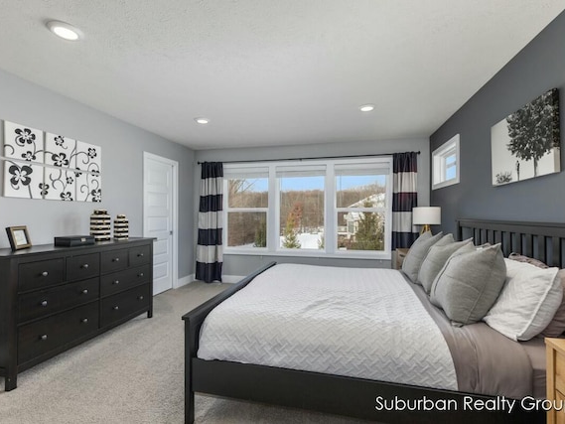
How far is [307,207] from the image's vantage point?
202 inches

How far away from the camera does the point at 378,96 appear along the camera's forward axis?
3.08 meters

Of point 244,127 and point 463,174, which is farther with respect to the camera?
point 244,127

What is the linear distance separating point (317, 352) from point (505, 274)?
3.85 feet

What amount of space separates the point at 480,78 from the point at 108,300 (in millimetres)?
4060

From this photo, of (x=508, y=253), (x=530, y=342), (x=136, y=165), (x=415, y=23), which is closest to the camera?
(x=530, y=342)

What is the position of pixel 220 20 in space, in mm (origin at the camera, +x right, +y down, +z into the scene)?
(-386, -1190, 1833)

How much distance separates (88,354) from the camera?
2.56 m

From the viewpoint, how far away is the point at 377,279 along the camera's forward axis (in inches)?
110

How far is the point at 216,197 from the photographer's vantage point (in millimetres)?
5273

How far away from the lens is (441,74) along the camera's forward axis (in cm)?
262

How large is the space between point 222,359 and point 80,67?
2.51 m

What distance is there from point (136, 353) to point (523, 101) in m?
3.71

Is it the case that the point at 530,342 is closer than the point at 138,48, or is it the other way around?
the point at 530,342

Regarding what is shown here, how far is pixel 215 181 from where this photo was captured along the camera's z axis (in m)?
5.26

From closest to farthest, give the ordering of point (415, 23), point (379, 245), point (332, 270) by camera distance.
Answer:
point (415, 23) < point (332, 270) < point (379, 245)

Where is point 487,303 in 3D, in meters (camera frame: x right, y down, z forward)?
(1.14, 0.51, 1.71)

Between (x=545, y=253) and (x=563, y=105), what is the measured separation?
91 cm

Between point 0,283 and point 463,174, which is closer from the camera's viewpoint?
point 0,283

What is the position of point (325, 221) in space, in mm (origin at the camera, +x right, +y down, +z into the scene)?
(707, 167, 5033)

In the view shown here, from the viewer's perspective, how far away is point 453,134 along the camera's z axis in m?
3.65

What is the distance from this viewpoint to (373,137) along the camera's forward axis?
468 cm

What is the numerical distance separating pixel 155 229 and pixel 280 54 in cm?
328
